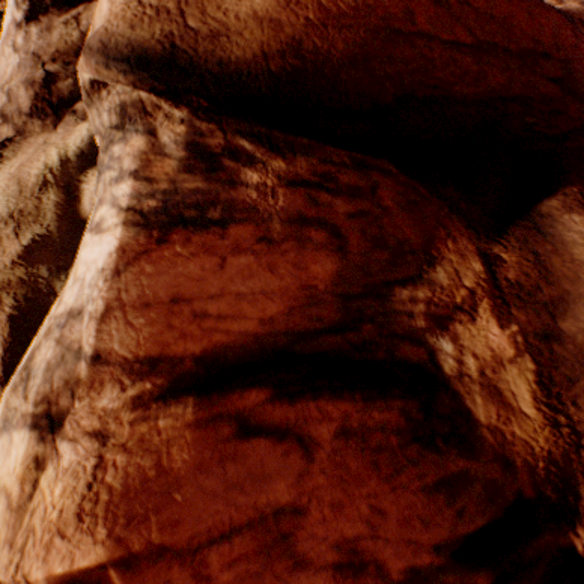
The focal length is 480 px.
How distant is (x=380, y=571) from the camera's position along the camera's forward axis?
12.6 feet

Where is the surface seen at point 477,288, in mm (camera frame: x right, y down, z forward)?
(1815, -55, 4633)

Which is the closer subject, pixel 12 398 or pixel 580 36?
pixel 12 398

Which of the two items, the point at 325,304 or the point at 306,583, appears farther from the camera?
the point at 325,304

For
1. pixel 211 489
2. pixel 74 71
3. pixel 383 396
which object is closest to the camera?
pixel 211 489

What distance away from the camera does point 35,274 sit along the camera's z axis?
19.3ft

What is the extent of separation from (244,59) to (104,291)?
2651 mm

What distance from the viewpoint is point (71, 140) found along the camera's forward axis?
6.47m

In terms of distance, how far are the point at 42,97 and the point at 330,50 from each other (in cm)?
481

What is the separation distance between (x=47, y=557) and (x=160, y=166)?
124 inches

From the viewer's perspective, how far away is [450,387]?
14.7 ft

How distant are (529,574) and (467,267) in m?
2.59

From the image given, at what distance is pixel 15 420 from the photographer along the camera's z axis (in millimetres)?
3721

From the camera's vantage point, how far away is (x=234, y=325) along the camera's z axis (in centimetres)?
421

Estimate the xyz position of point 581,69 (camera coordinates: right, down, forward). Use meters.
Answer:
(3.38, -2.59, 5.20)

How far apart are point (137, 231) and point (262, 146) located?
147 cm

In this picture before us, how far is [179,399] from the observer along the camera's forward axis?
3.82 meters

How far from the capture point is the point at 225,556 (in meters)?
3.38

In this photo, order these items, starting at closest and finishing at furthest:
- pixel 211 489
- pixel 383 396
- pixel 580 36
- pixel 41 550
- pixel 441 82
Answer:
pixel 41 550 < pixel 211 489 < pixel 383 396 < pixel 441 82 < pixel 580 36

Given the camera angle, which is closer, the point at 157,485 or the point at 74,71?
the point at 157,485

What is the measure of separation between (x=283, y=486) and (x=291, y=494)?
0.08m

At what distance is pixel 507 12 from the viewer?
492cm

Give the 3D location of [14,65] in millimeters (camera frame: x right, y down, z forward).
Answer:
(-4764, -3922, 8094)
